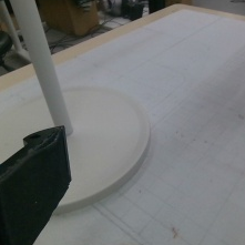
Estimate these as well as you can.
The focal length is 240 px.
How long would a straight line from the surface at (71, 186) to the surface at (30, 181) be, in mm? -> 186 millimetres
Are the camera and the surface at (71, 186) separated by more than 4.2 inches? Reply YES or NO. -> YES
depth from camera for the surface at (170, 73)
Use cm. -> 42 centimetres
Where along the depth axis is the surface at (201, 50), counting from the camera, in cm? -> 48 centimetres
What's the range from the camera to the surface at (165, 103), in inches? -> 14 inches
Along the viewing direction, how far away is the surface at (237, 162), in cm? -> 26 centimetres
